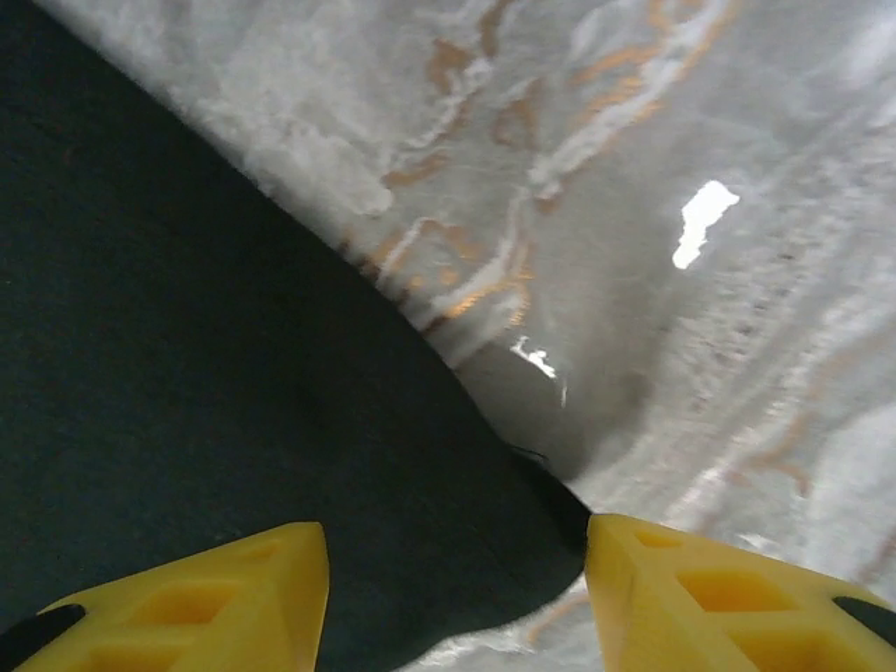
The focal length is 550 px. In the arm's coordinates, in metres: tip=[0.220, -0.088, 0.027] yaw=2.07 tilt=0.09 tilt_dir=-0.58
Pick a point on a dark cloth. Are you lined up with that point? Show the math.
Dark cloth: at (213, 385)
Spot straight below the gripper: (460, 489)
Offset right in the picture ≈ -0.044 m
Offset up in the picture ≈ 0.022 m
Picture right, in the arm's axes = (cos(yaw), sin(yaw)) = (cos(2.07), sin(2.07)) = (-0.479, 0.878)
Picture up, in the arm's axes = (-sin(yaw), cos(yaw)) = (-0.878, -0.479)
Move = offset right · picture right + offset up · picture up = -0.044 · (-0.479, 0.878) + 0.022 · (-0.878, -0.479) = (0.002, -0.049) m
New position = tip + move = (0.220, -0.088) + (0.002, -0.049) = (0.222, -0.137) m
Distance to move = √(0.002² + (-0.049)²) = 0.049 m
Lined up (within 0.02 m)? 0.049 ≥ 0.02, so no
